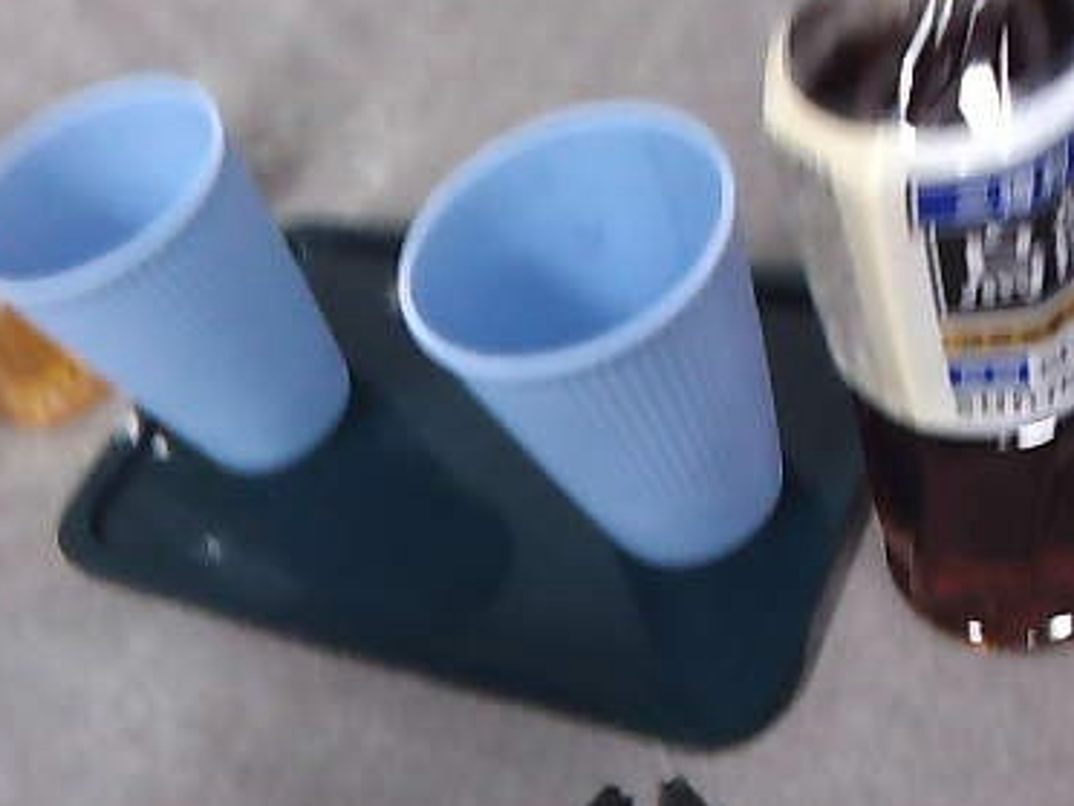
(1) Whats the length of the blue cup at <116, 218>
I need it in mm.
Solution: 121
